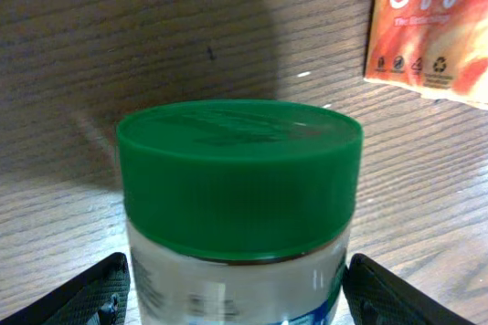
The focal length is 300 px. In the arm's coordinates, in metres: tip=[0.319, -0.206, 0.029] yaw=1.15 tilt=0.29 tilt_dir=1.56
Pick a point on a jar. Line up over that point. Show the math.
Jar: at (221, 277)
Going straight down, the gripper lands at: (232, 269)
Error right in the picture ≈ -0.009 m
Error up in the picture ≈ 0.015 m (as if seen from straight overhead; perspective puts the point's pixel below the landing spot)
Picture right, in the arm's axes = (cos(yaw), sin(yaw)) = (cos(1.15), sin(1.15)) = (0.408, 0.913)
Picture up, in the arm's axes = (-sin(yaw), cos(yaw)) = (-0.913, 0.408)
Move = error right × picture right + error up × picture up = -0.009 × (0.408, 0.913) + 0.015 × (-0.913, 0.408) = (-0.017, -0.002) m
New position = tip + move = (0.319, -0.206) + (-0.017, -0.002) = (0.302, -0.208) m
Distance to move = √((-0.017)² + (-0.002)²) = 0.017 m
Already lined up (within 0.02 m)? 0.017 < 0.02, so yes
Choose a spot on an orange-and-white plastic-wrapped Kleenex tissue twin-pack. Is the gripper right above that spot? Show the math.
Orange-and-white plastic-wrapped Kleenex tissue twin-pack: at (447, 44)
Going straight down, the gripper lands at: (232, 269)
Error right in the picture ≈ 0.065 m
Error up in the picture ≈ 0.068 m
Picture right, in the arm's axes = (cos(yaw), sin(yaw)) = (cos(1.15), sin(1.15)) = (0.408, 0.913)
Picture up, in the arm's axes = (-sin(yaw), cos(yaw)) = (-0.913, 0.408)
Move = error right × picture right + error up × picture up = 0.065 × (0.408, 0.913) + 0.068 × (-0.913, 0.408) = (-0.036, 0.087) m
New position = tip + move = (0.319, -0.206) + (-0.036, 0.087) = (0.283, -0.119) m
Distance to move = √((-0.036)² + 0.087²) = 0.094 m
Lined up (within 0.02 m)? 0.094 ≥ 0.02, so no
